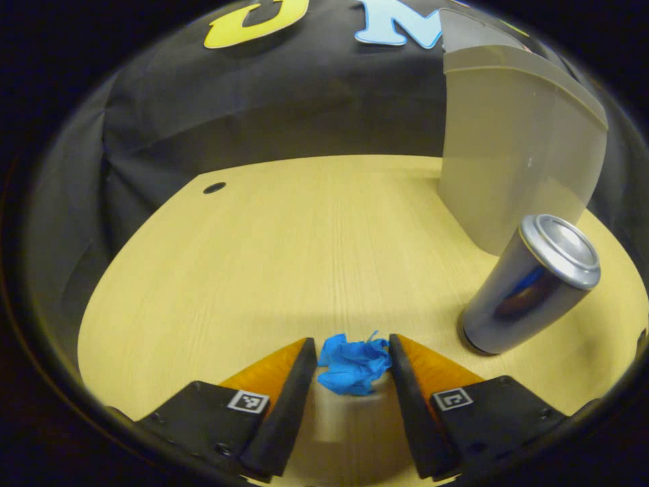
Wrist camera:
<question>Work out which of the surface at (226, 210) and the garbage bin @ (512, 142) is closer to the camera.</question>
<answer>the garbage bin @ (512, 142)</answer>
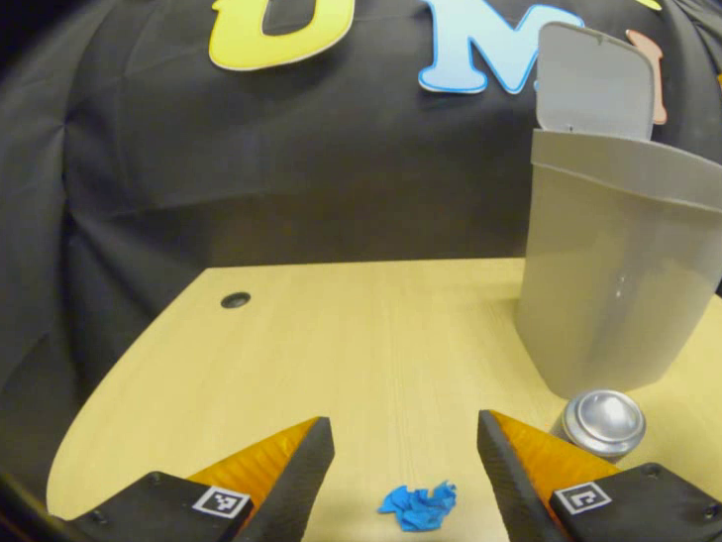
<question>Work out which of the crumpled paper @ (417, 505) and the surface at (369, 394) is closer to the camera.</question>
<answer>the crumpled paper @ (417, 505)</answer>
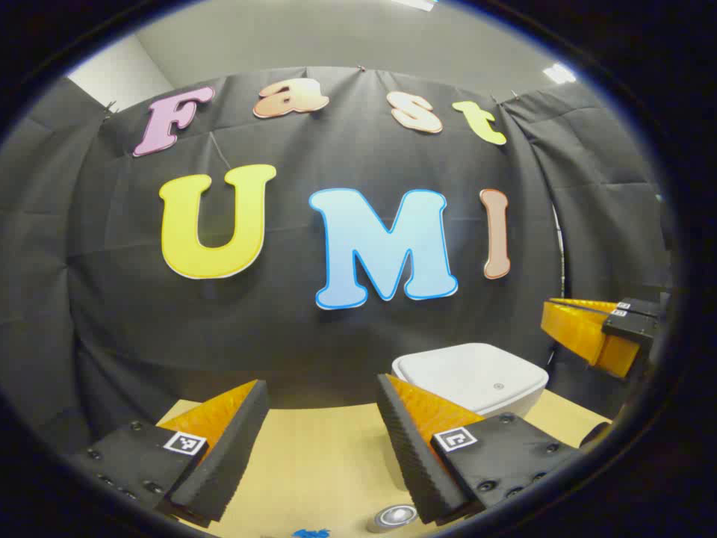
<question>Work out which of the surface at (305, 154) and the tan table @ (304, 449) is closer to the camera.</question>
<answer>the tan table @ (304, 449)</answer>
